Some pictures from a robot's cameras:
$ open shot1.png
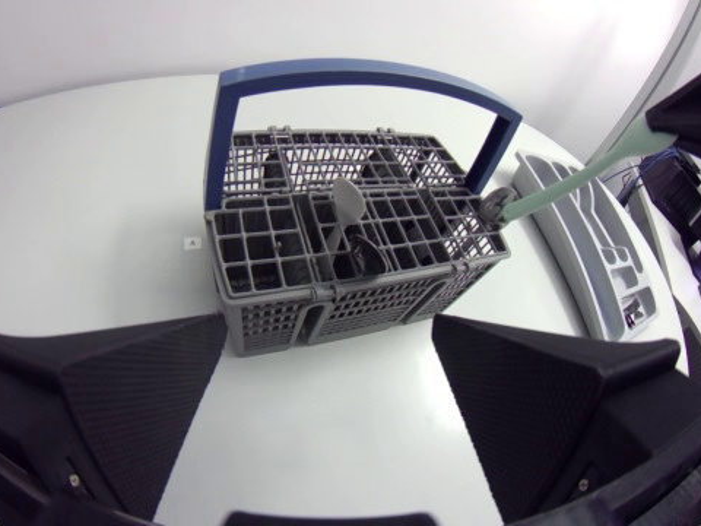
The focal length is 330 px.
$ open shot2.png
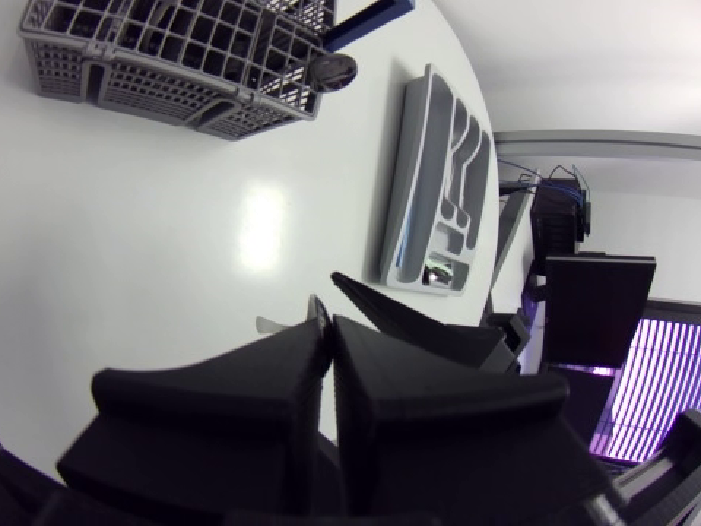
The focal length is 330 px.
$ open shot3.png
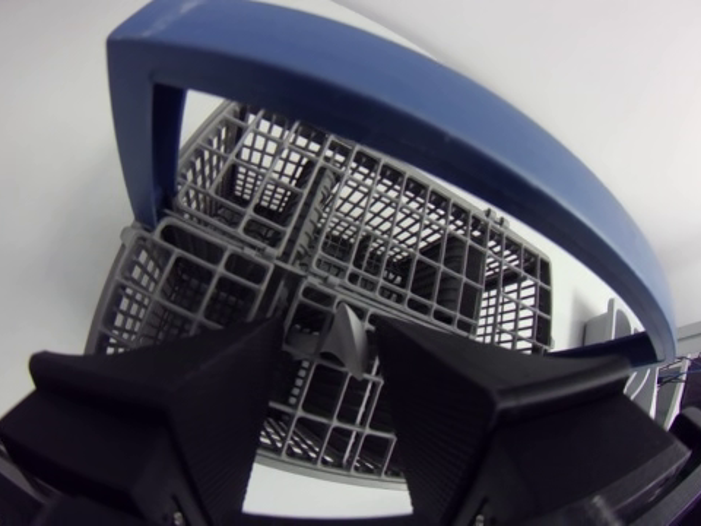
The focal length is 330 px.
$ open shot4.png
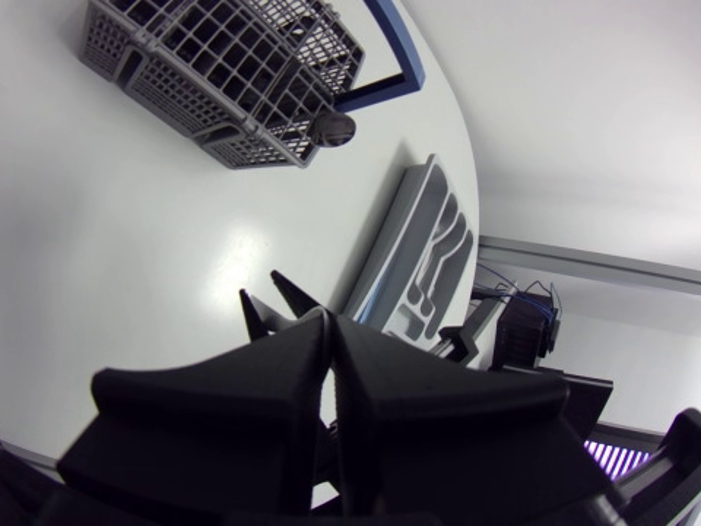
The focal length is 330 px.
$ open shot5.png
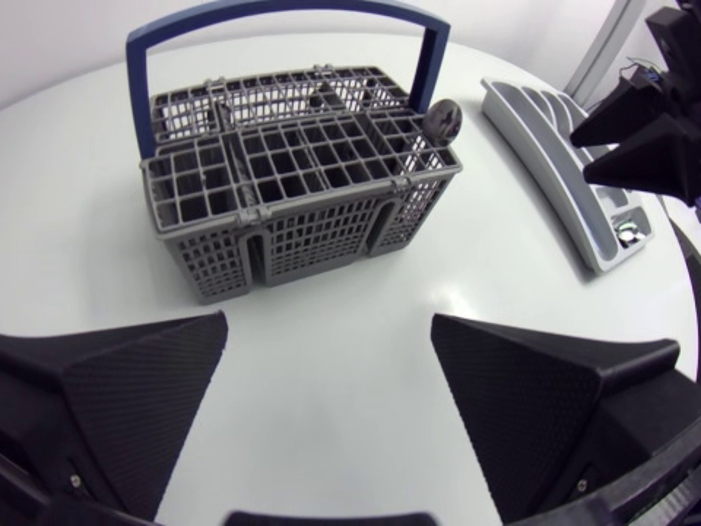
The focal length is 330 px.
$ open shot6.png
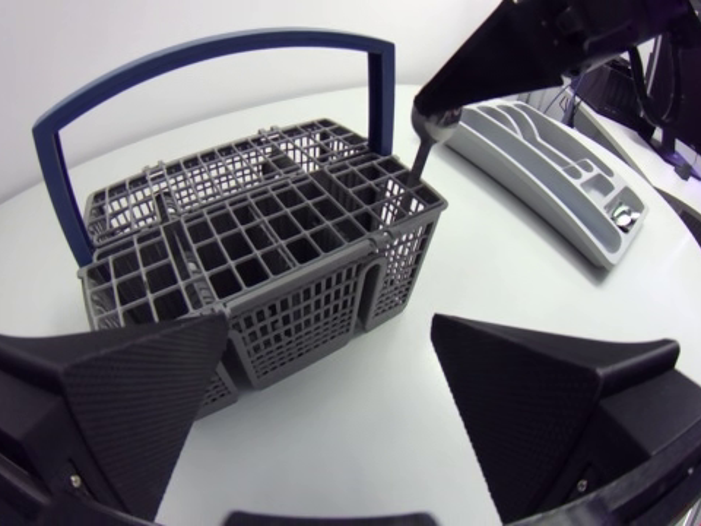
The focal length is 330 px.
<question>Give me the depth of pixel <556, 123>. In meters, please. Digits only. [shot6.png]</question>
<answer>0.545</answer>
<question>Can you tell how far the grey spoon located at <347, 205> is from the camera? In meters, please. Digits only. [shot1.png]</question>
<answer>0.207</answer>
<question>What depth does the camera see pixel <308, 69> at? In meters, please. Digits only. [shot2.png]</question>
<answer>0.211</answer>
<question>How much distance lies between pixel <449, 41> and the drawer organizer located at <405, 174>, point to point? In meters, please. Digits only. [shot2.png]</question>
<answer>0.424</answer>
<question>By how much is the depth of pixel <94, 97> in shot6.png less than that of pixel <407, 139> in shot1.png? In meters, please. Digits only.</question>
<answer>0.200</answer>
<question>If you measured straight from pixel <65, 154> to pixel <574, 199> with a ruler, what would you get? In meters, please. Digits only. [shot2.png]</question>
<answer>1.447</answer>
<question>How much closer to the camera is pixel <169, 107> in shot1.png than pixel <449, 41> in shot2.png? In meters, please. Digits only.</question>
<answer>0.199</answer>
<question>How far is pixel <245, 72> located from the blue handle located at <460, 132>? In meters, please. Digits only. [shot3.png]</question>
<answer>0.029</answer>
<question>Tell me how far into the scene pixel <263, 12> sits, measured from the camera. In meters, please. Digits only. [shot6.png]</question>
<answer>0.457</answer>
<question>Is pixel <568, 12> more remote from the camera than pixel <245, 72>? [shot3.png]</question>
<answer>Yes.</answer>
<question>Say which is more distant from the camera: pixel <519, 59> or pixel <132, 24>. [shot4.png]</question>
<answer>pixel <519, 59></answer>
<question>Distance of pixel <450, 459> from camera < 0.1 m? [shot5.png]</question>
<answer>No.</answer>
